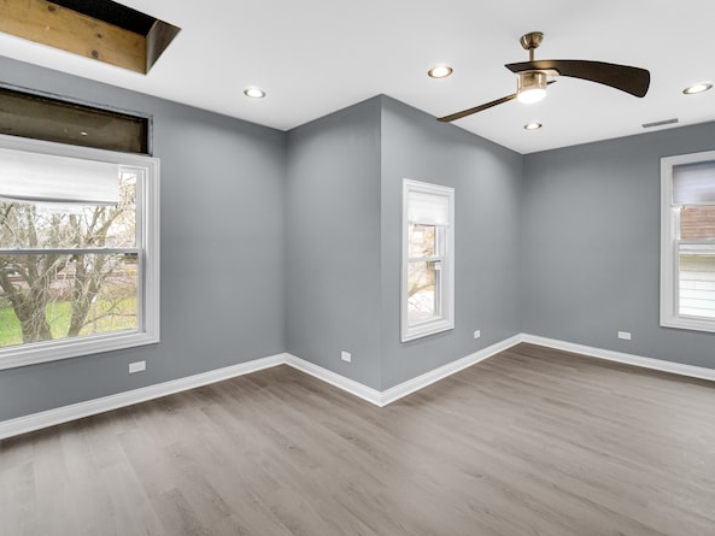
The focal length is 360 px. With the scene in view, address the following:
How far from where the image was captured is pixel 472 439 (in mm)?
2667

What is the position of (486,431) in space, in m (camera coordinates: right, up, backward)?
(1.01, -1.29, -2.77)

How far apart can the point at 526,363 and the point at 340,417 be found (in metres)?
2.58

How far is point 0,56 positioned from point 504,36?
3.55 metres

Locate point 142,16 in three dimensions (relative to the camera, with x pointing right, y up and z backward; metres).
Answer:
(-1.58, 1.85, -2.70)

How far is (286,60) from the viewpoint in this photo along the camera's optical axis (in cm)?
268

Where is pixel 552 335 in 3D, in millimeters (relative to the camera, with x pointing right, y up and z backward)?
(2781, -961, -5005)

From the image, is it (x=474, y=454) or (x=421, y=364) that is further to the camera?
(x=421, y=364)

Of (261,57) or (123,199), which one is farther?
(123,199)

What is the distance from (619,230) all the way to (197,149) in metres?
4.99

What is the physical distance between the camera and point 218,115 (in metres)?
3.76

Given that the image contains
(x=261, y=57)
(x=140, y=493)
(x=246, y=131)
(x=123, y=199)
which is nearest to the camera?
(x=140, y=493)

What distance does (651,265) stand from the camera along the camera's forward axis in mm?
4164

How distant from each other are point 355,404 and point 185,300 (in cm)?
194

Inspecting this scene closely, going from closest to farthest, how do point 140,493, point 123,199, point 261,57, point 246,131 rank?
point 140,493 < point 261,57 < point 123,199 < point 246,131

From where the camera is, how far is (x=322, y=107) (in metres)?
3.55

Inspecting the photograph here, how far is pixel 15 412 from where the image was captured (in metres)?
2.76

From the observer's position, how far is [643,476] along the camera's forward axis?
7.15 ft

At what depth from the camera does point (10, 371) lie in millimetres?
2735

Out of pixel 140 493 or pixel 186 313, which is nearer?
pixel 140 493

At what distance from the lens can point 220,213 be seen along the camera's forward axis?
3.79m

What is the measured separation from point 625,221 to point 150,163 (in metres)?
5.32

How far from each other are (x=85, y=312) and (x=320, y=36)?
2.91m
